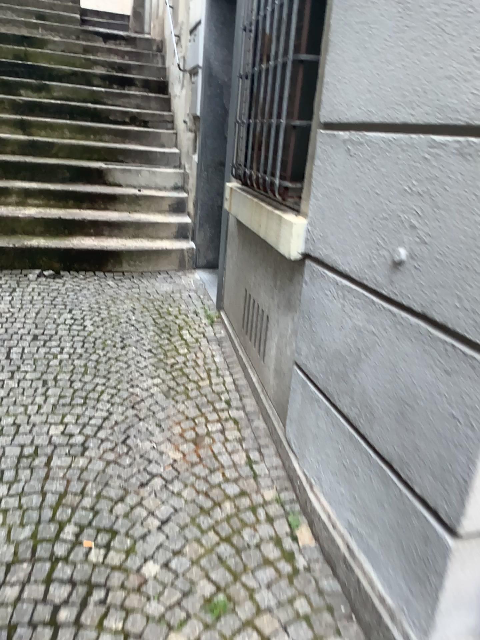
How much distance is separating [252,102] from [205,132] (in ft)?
6.37

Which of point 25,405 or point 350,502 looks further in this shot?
point 25,405

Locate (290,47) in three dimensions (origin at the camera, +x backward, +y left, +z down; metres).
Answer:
(-1.76, -0.17, -0.88)

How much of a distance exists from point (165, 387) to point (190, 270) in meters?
1.85

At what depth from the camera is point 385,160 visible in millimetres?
1334

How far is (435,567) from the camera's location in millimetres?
1172

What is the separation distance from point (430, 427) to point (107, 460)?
4.05 ft

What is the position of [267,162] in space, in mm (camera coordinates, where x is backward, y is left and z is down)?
(-2125, -114, -603)

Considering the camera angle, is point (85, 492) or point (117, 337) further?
point (117, 337)

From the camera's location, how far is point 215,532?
1.69 metres

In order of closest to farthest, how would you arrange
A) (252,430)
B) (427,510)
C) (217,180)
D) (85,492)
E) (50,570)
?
(427,510) < (50,570) < (85,492) < (252,430) < (217,180)

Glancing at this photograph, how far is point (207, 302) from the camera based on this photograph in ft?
11.4

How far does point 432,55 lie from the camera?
1.16 metres

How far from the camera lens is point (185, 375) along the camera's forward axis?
8.53 feet

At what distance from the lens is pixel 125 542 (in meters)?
1.62

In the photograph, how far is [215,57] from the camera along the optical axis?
155 inches

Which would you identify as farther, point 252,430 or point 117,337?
point 117,337

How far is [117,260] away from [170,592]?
3.05 metres

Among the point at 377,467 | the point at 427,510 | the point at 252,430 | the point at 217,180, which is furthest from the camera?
the point at 217,180

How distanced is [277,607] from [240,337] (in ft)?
4.76

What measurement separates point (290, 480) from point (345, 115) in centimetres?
124

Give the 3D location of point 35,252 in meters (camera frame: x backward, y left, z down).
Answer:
(-3.95, 1.52, -0.45)

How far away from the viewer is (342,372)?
5.13 ft
